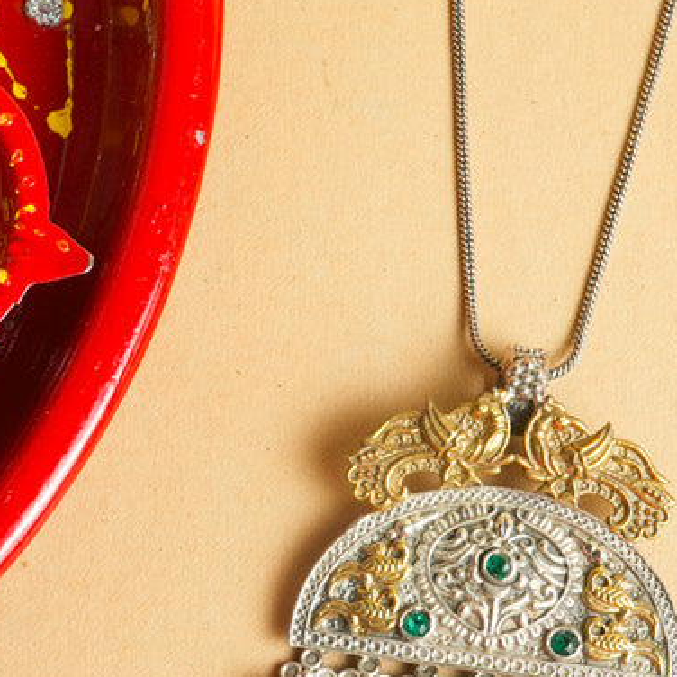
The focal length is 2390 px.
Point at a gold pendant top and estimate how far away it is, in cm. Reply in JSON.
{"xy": [521, 449], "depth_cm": 41.7}
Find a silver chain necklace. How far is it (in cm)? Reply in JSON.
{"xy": [478, 568], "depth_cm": 40.9}
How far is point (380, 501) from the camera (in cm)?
41.5
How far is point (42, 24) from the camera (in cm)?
40.3
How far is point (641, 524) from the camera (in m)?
0.413
